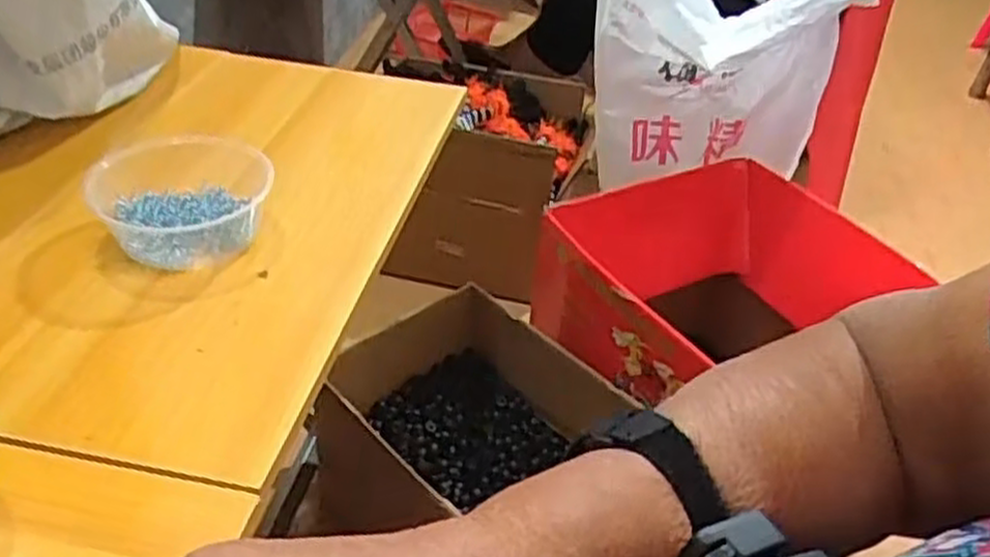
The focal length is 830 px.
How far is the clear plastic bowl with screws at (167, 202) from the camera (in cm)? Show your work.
Endpoints: (83, 185), (273, 185)
True size ≈ 15.6 cm
Size in pixels = 273 − 83 = 190 px
Distance from the camera = focal length × true size / size in pixels = 830 × 15.6 / 190 = 68.1 cm
